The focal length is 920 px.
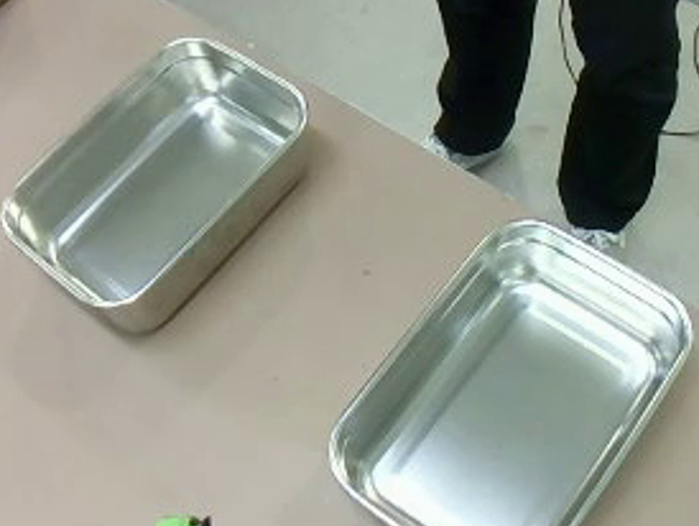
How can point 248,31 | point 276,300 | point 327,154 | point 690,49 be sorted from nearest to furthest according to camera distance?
point 276,300, point 327,154, point 690,49, point 248,31

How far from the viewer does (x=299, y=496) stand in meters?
0.498

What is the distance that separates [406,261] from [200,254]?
12.5cm

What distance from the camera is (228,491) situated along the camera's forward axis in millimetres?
504

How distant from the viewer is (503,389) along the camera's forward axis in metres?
0.518

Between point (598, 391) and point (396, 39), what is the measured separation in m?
1.485

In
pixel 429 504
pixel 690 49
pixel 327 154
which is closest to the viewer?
pixel 429 504

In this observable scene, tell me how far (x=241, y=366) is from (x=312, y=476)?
8.1 centimetres

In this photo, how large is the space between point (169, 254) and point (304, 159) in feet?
0.348

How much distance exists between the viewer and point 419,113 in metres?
1.784

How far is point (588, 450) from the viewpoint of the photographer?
494mm

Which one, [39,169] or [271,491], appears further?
[39,169]

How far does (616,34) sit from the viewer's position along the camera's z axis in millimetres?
1109

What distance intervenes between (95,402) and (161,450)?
0.181 ft

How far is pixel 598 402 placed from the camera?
507mm

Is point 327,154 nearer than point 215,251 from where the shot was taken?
No

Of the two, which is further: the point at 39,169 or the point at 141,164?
the point at 141,164

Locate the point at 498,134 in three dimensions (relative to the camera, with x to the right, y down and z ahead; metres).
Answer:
(0.257, -0.224, 1.566)

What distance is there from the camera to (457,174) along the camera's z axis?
23.18 inches

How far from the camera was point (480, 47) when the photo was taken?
137.0 centimetres

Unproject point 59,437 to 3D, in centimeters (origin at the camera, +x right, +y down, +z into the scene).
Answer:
(-17.6, 10.5, 53.2)

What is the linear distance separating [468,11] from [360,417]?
96.3cm

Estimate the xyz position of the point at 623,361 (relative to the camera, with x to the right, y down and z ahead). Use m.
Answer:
(0.158, 0.057, 0.514)
